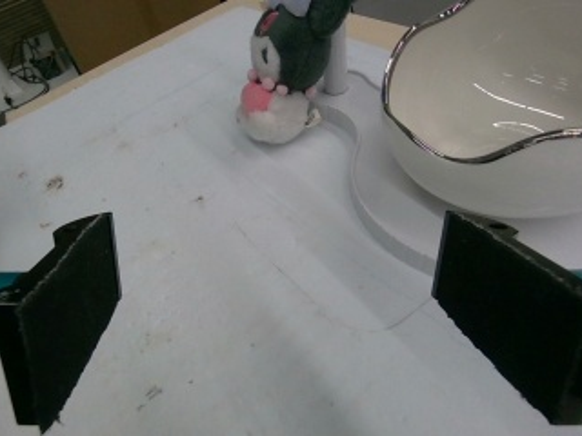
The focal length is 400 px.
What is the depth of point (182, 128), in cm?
38.2
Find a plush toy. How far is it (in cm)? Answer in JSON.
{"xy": [297, 24], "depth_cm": 26.6}
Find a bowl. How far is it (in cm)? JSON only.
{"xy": [501, 86], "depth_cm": 23.8}
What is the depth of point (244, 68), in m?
0.434
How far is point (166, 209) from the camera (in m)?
0.309
